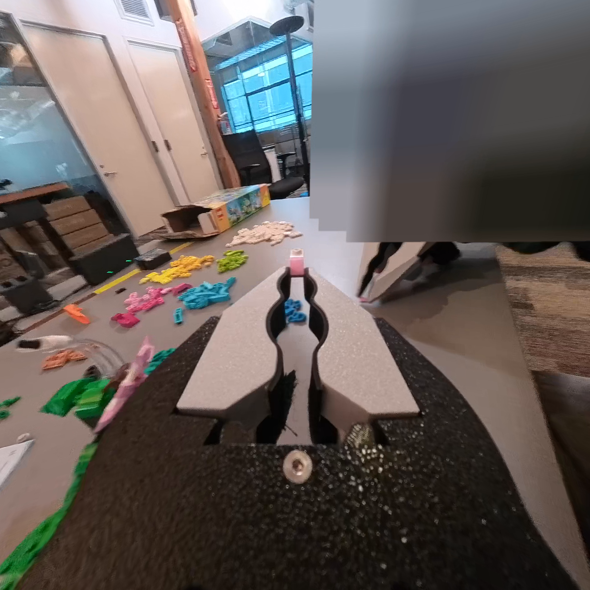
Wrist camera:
[request] Guess how far the purple-pink build at (127, 379) is from the lens. Give it in centimetres. A rough figure will do. Leave out the unit.
[reply] 16
[request] Say the depth of the opened set box at (220, 210). Give it in centimetres. A rough figure will do. Leave out the unit.
[reply] 61
[request] What's the depth of the small light pink brick at (296, 262) in this frame, in centimetres? A rough figure will do. Leave out the unit.
[reply] 14
